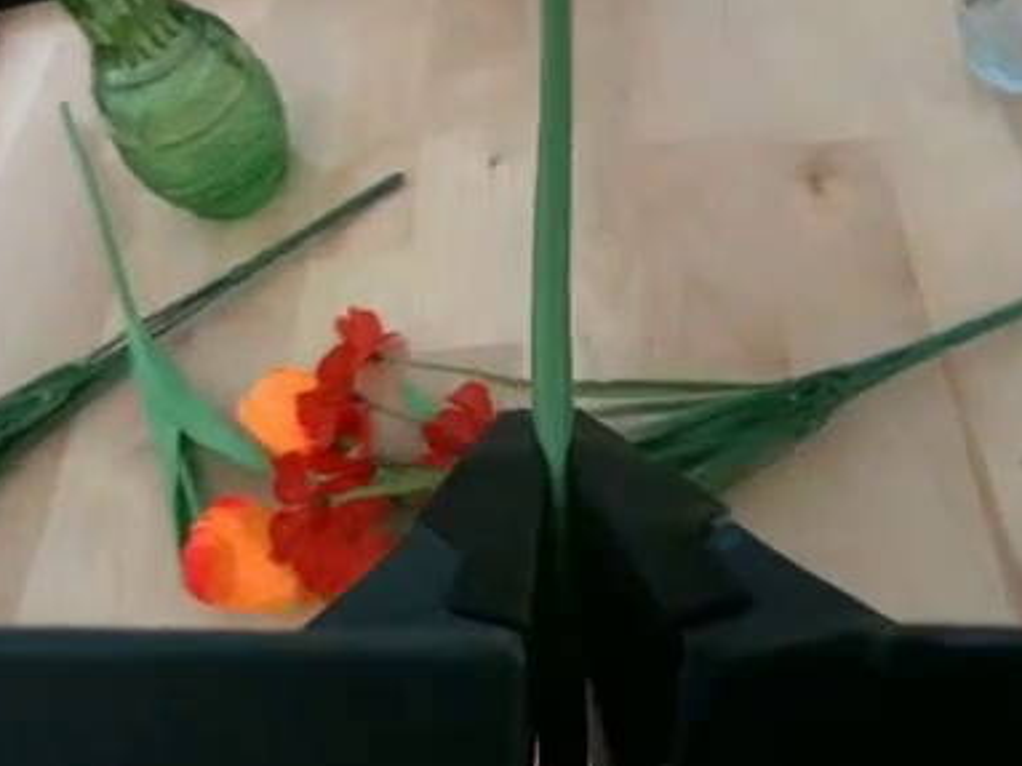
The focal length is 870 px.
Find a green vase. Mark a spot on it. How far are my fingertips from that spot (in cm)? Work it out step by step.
Where the fingertips would meet: pixel (541, 464), depth ≈ 11.0 cm
Green vase: pixel (166, 70), depth ≈ 33.8 cm
Forward = object depth - fingertip depth = 33.8 - 11.0 = 22.8 cm
Right of the fingertips ≈ -12.5 cm
Down from the fingertips ≈ -11.4 cm
Distance = sqrt(forward^2 + right^2 + down^2) = sqrt(22.8^2 + (-12.5)^2 + (-11.4)^2) = 28.4 cm
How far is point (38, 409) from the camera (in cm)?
34.7
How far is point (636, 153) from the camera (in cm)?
36.2
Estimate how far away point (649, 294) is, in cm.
32.3
